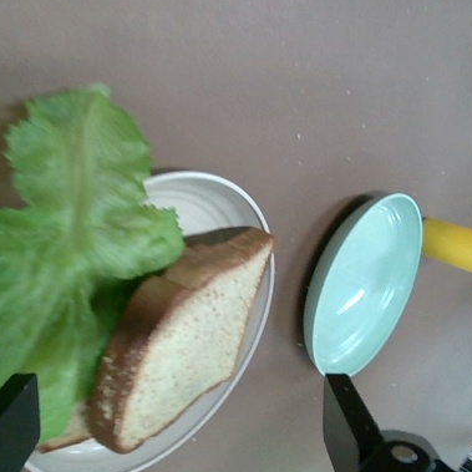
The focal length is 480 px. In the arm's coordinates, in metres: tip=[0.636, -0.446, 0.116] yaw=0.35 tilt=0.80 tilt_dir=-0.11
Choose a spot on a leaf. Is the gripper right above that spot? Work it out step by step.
Leaf: pixel (59, 258)
Spot straight below the gripper: (77, 295)
Offset right in the image: about -0.003 m
Offset up in the image: about 0.018 m
Image right, in the arm's axes = (cos(yaw), sin(yaw)) = (cos(0.35), sin(0.35)) = (0.939, 0.343)
Image up, in the arm's axes = (-sin(yaw), cos(yaw)) = (-0.343, 0.939)
Move = offset right * image right + offset up * image up = -0.003 * (0.939, 0.343) + 0.018 * (-0.343, 0.939) = (-0.009, 0.016) m
Target = tip + move = (0.636, -0.446) + (-0.009, 0.016) = (0.627, -0.430) m
Length of the move = sqrt((-0.009)^2 + 0.016^2) = 0.018 m
Lined up (within 0.02 m)? 0.018 < 0.02, so yes
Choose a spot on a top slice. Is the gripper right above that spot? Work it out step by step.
Top slice: pixel (183, 346)
Spot straight below the gripper: (77, 295)
Offset right in the image: about 0.043 m
Offset up in the image: about -0.042 m
Image right, in the arm's axes = (cos(yaw), sin(yaw)) = (cos(0.35), sin(0.35)) = (0.939, 0.343)
Image up, in the arm's axes = (-sin(yaw), cos(yaw)) = (-0.343, 0.939)
Move = offset right * image right + offset up * image up = 0.043 * (0.939, 0.343) + (-0.042) * (-0.343, 0.939) = (0.055, -0.025) m
Target = tip + move = (0.636, -0.446) + (0.055, -0.025) = (0.691, -0.471) m
Length of the move = sqrt(0.055^2 + (-0.025)^2) = 0.060 m
Lined up (within 0.02 m)? 0.060 >= 0.02, so no
